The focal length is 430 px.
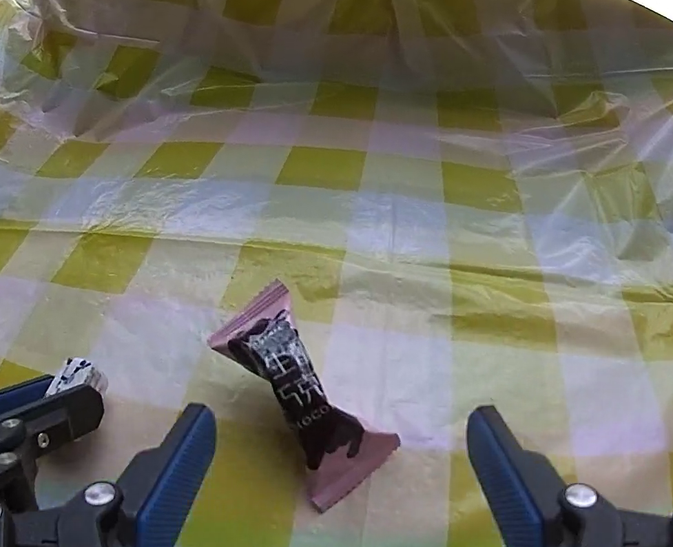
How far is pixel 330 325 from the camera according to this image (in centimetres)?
19.3

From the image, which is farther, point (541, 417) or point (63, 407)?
point (541, 417)

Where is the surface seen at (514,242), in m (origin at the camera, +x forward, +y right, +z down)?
(0.239, 0.107, -0.020)

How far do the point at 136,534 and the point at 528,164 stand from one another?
328 millimetres

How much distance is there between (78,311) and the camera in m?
0.20

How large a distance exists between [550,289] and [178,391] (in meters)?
0.20

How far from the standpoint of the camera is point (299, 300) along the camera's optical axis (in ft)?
0.67

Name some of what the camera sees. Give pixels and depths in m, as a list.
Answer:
- checked tablecloth [336, 202]: 0.261 m

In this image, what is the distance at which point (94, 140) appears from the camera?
329 millimetres

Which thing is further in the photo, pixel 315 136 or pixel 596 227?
pixel 315 136

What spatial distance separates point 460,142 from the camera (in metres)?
0.32

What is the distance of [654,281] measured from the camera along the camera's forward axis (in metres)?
0.21

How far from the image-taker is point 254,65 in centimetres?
36.9

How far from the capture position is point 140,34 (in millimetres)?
342

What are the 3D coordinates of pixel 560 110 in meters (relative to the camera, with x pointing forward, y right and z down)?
(0.322, 0.198, -0.149)

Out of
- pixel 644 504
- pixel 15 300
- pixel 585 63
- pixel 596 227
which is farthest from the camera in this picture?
pixel 585 63

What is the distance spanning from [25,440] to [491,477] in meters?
0.13

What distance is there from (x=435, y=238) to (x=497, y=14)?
0.799 ft
